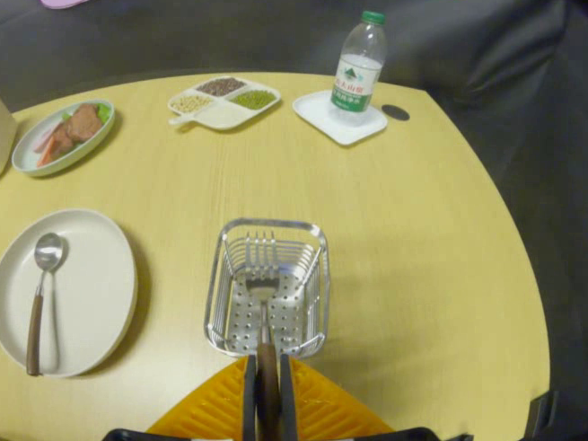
Prompt: Could you estimate how far the point at (454, 269) is from the camera?
A) 31.1 cm
B) 56.0 cm
Response: A) 31.1 cm

Prompt: How much deeper does the point at (288, 48) sit in the image than the point at (257, 115)?
A) 10.2 cm
B) 16.0 cm
Response: A) 10.2 cm

Prompt: How much distance separates the camera from the point at (313, 78)?
A) 54.6 cm
B) 24.6 cm
C) 36.6 cm
D) 81.3 cm
Response: A) 54.6 cm

Prompt: Can you tell me whether the point at (49, 250) or the point at (64, 83) is closer to the camera?
A) the point at (64, 83)
B) the point at (49, 250)
Response: B) the point at (49, 250)

Prompt: distance camera the point at (52, 227)
A) 53.3 cm
B) 14.4 cm
C) 27.7 cm
D) 102.6 cm
Response: C) 27.7 cm

Prompt: how far between the point at (313, 78) and the point at (49, 250)
A) 57.5 cm
B) 34.6 cm
Response: A) 57.5 cm

